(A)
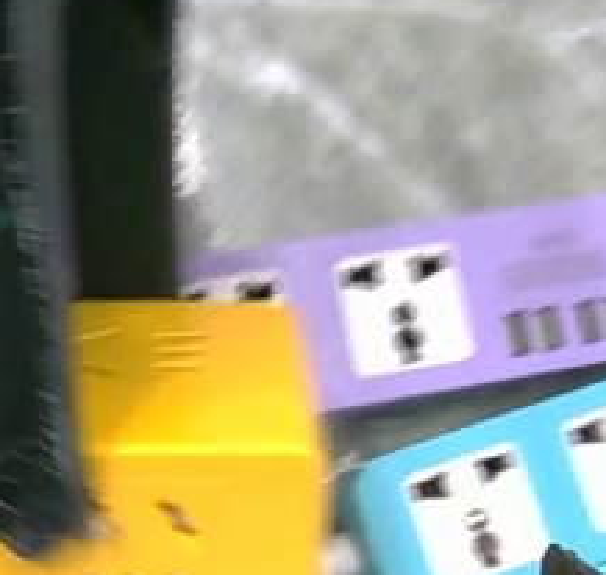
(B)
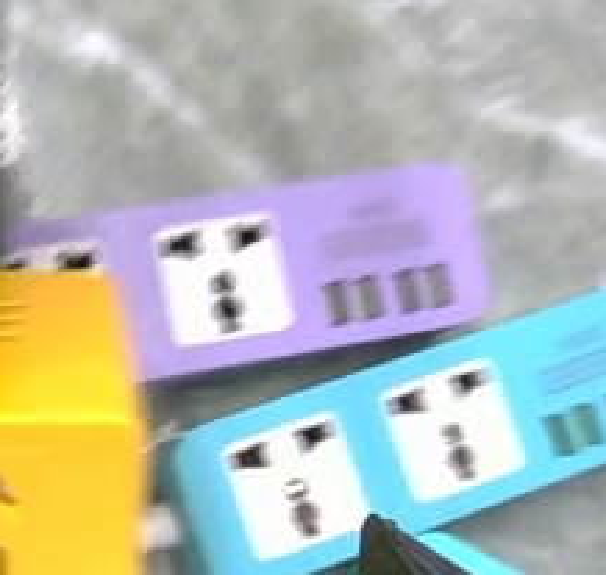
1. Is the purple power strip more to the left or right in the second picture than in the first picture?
left
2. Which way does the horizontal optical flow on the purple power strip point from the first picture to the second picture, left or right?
left
